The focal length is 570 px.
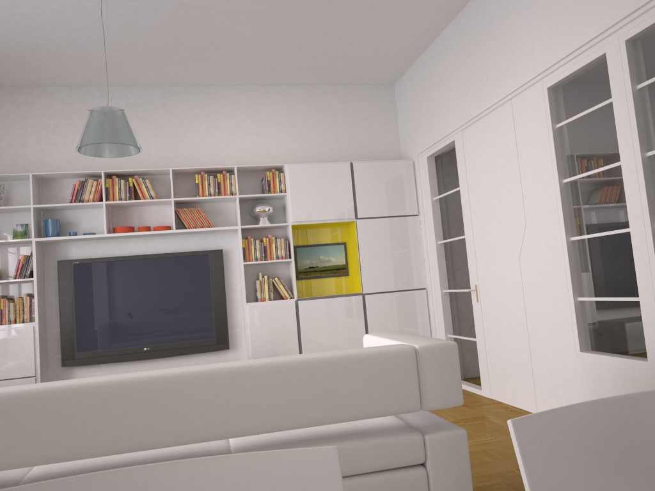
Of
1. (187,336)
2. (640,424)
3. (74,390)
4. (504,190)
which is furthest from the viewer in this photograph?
(187,336)

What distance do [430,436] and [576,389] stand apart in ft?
6.91

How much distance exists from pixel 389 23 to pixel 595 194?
263cm

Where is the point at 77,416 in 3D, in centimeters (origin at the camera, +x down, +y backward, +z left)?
(64, -198, 87)

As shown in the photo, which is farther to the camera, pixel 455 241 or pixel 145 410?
pixel 455 241

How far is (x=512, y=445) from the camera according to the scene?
364cm

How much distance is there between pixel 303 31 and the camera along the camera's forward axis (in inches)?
208

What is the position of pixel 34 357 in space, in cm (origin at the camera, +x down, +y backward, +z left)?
(118, -542, 280)

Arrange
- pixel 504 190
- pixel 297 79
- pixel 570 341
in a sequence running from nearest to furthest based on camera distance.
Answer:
pixel 570 341
pixel 504 190
pixel 297 79

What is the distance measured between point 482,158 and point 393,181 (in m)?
1.58

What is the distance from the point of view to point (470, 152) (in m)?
5.15

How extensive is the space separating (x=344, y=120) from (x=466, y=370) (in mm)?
3185

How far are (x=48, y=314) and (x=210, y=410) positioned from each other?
173 inches

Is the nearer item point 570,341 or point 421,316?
point 570,341

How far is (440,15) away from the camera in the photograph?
17.1 feet

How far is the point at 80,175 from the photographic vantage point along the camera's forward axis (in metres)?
5.84

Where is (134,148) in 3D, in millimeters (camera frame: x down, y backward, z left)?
(-657, -4352, 1485)

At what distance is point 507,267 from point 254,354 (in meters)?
2.71

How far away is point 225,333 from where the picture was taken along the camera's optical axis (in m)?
6.03

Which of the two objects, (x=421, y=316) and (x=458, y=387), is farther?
(x=421, y=316)

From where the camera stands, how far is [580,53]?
361 cm

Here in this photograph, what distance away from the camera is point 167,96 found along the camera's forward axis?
6348 mm

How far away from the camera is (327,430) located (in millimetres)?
2354
